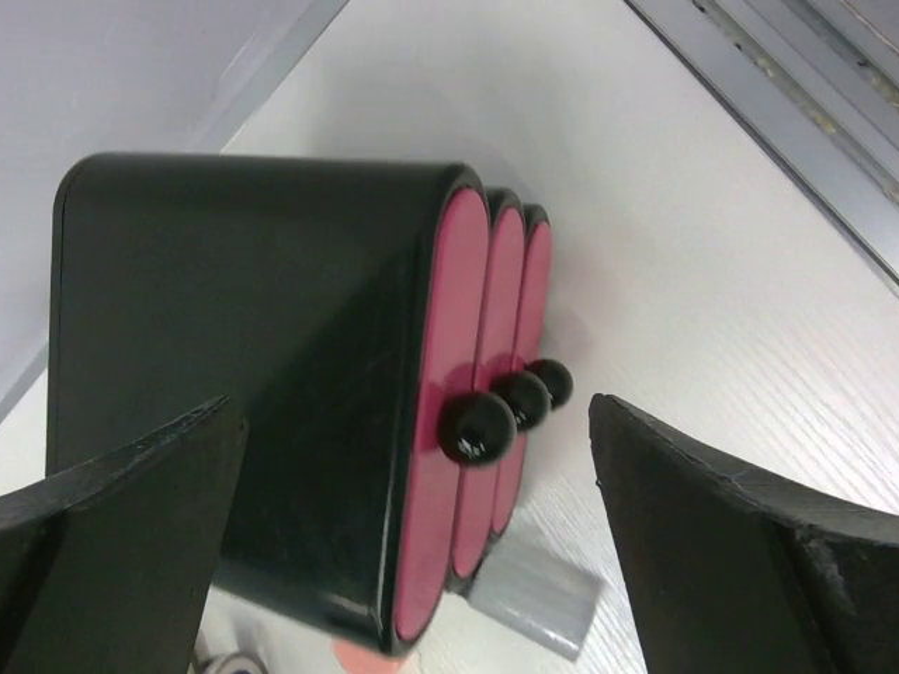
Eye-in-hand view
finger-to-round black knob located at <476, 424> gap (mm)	83
